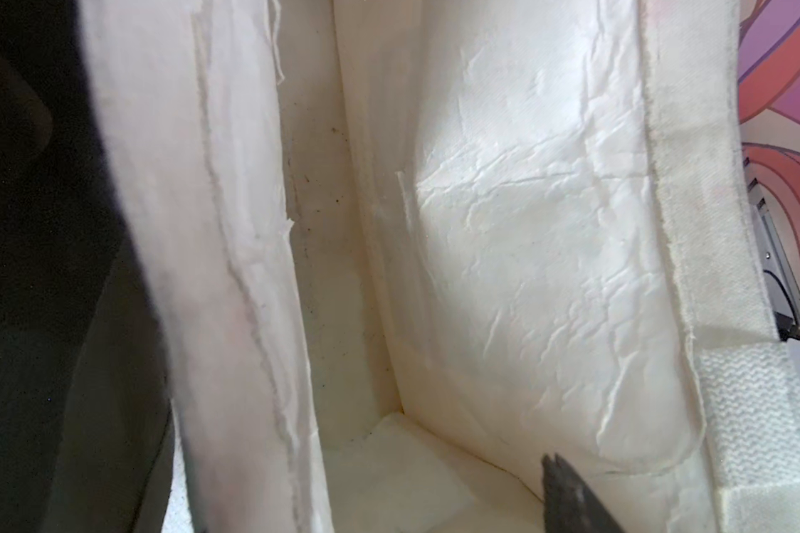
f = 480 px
side offset from the jaws to the bag @ (498,302) - Right 1.5 in
forward reach from the jaw tips to the bag @ (498,302) - 4.3 in
